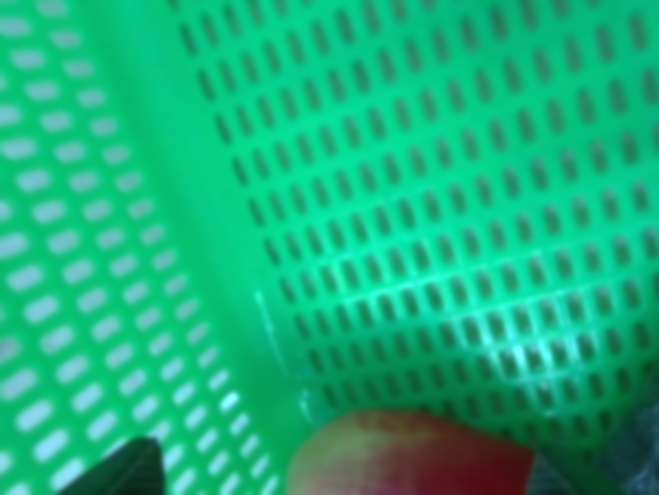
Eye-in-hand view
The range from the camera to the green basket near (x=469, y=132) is 146 millimeters.
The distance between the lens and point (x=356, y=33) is 146 millimeters.
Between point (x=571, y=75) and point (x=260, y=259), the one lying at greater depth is point (x=260, y=259).
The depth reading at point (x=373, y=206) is 158 millimeters.
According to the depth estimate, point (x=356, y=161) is 156 millimeters from the camera.
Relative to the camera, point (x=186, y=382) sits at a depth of 159 millimeters.
